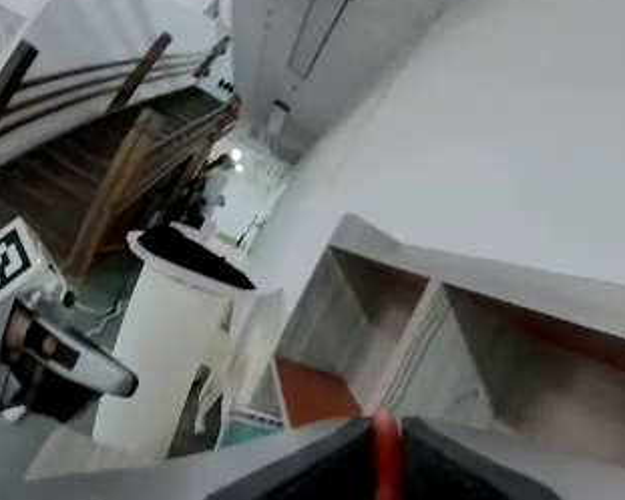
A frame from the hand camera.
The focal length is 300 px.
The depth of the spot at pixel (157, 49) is 4.023 m.
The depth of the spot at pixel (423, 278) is 0.227 m.
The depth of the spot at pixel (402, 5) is 1.627 m.
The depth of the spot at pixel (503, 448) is 0.064 m.
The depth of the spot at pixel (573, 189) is 0.247 m.
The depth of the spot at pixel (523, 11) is 0.567 m.
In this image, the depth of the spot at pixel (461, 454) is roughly 0.067 m.
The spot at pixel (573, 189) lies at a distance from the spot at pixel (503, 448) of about 0.317 m.
